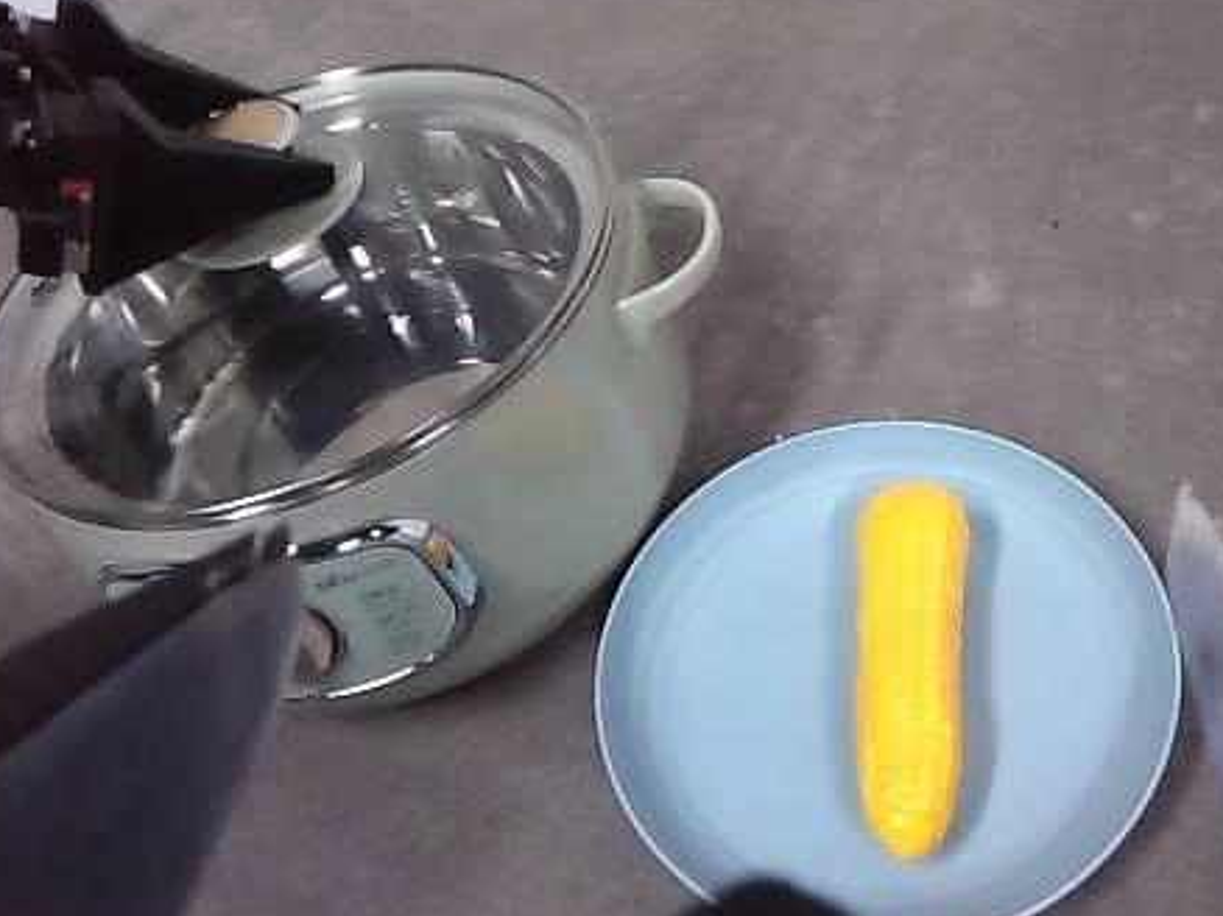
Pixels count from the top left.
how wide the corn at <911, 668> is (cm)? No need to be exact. 3
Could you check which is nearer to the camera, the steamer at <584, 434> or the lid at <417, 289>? steamer
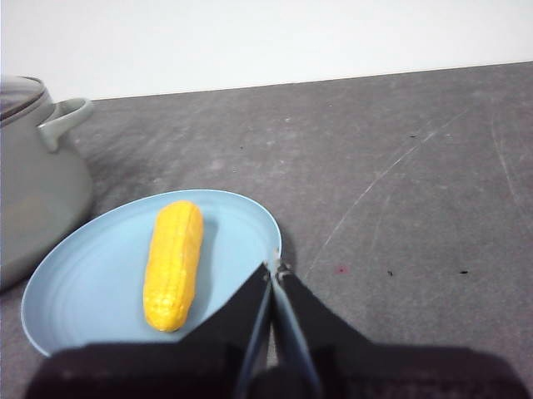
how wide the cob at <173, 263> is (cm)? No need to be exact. 4
